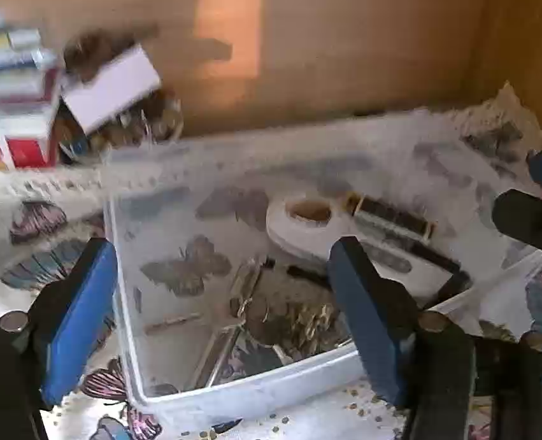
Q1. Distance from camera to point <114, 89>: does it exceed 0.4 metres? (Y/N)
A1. N

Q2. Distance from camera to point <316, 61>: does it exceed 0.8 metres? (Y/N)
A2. N

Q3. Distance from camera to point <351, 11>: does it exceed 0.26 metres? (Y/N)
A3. Y

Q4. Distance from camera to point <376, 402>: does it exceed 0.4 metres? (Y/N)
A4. N

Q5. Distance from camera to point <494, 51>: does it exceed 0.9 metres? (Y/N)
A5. N

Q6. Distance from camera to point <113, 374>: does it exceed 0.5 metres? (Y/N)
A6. N

